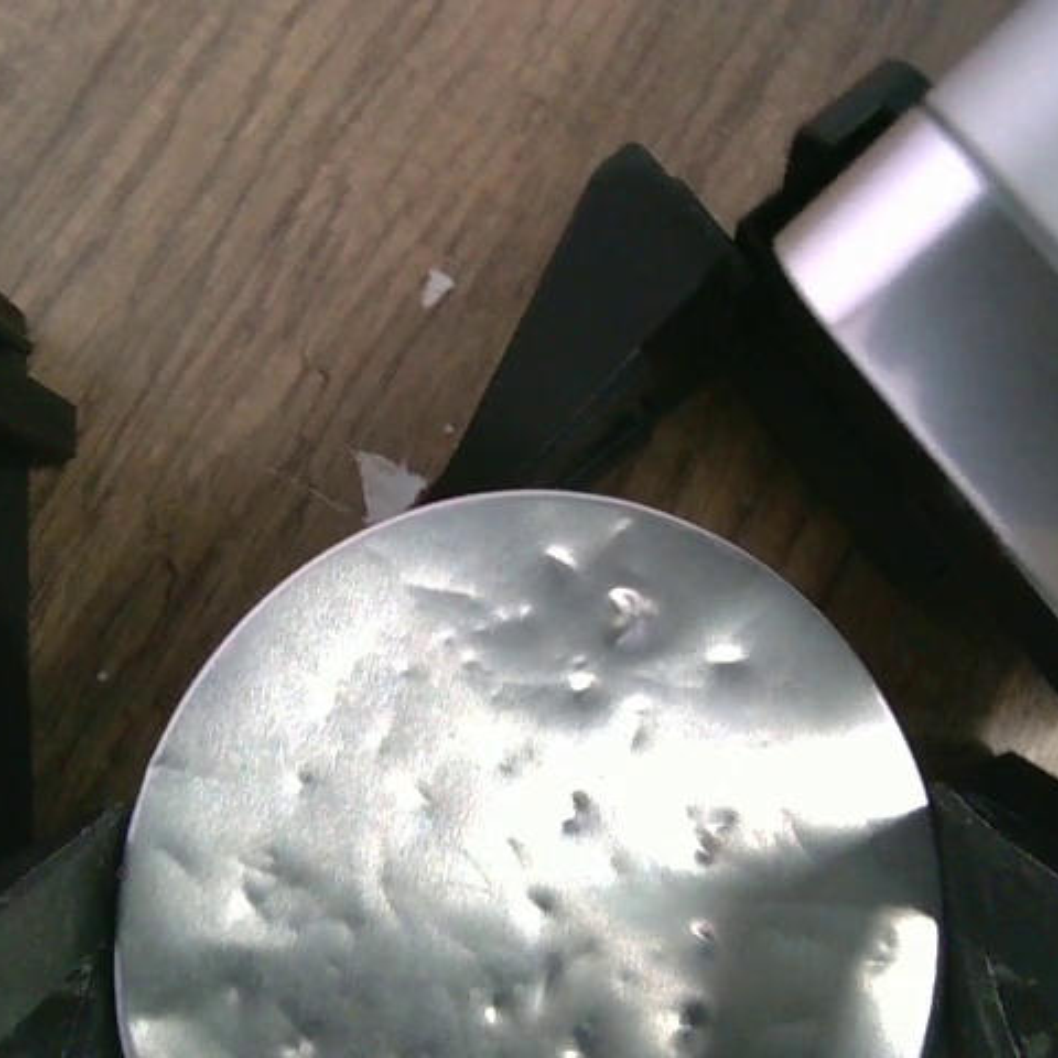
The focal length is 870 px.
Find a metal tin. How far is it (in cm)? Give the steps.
Location: (543, 752)
Endpoints: (146, 774), (918, 774)
Apparent span = 918 - 146 = 772 px
Real span ≈ 7.7 cm
Depth = focal length · real span / apparent span = 870 · 7.7 / 772 = 8.7 cm
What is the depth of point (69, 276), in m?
0.164
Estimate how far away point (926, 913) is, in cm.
8.3
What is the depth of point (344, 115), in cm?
17.1
